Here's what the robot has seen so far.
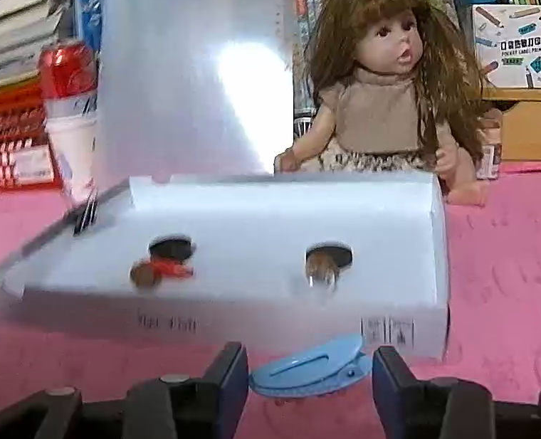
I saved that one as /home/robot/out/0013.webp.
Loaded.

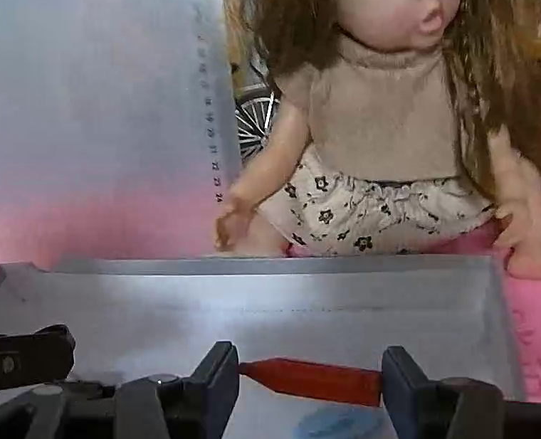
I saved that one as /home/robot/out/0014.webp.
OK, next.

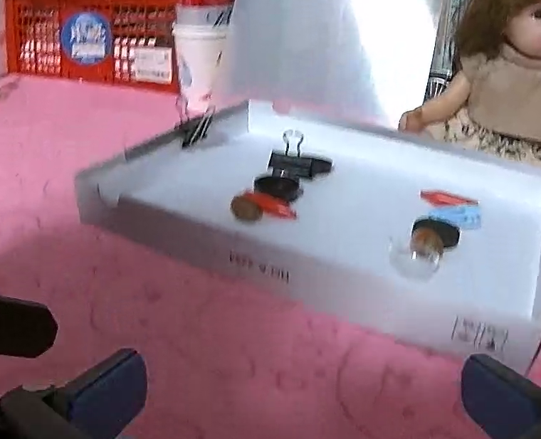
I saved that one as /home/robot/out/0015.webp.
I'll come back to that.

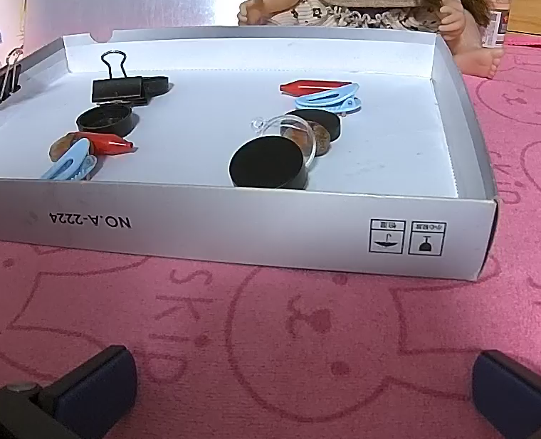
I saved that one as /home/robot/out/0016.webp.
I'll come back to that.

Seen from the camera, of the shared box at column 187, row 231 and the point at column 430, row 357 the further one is the shared box at column 187, row 231.
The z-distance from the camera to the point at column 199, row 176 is 10.2 inches.
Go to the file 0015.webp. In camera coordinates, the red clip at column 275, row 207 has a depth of 14.5 inches.
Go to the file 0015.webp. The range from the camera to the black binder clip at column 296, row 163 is 16.4 inches.
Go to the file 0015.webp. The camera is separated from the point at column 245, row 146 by 19.1 inches.
